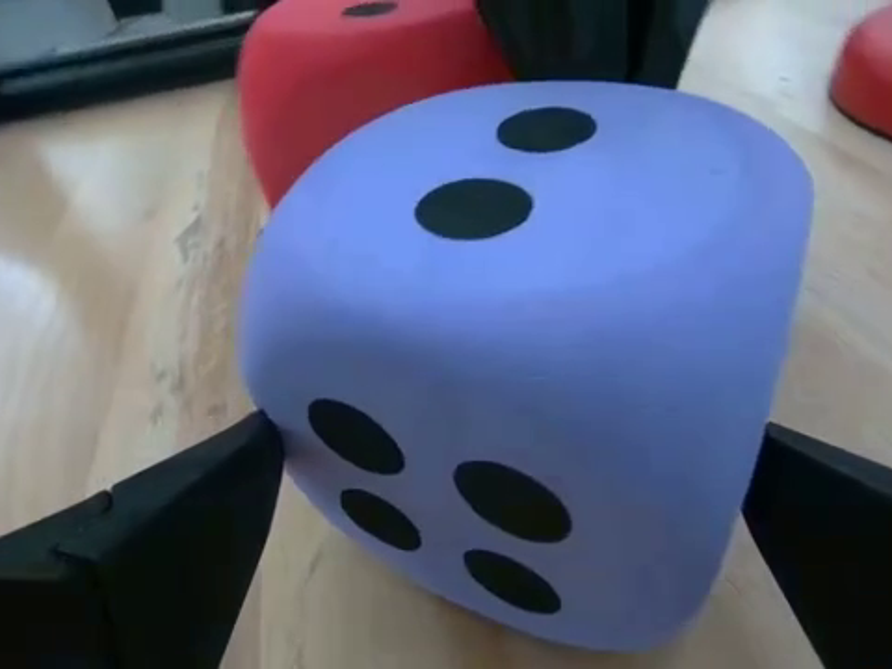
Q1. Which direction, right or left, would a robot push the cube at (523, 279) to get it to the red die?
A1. left

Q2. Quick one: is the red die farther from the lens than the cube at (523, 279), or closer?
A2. farther

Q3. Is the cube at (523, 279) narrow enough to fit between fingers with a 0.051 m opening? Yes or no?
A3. no

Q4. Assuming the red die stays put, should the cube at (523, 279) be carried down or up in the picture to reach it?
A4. up

